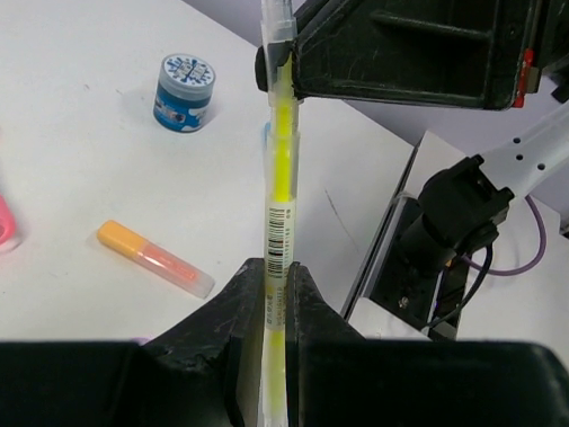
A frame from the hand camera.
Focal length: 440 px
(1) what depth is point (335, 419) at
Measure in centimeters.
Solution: ~3.0 centimeters
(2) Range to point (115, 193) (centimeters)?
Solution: ~46.4 centimeters
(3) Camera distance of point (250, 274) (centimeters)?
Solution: ~12.9 centimeters
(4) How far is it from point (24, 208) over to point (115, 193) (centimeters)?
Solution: ~8.5 centimeters
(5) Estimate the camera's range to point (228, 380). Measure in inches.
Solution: ~2.5 inches
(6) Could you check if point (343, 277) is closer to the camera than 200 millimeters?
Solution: Nope
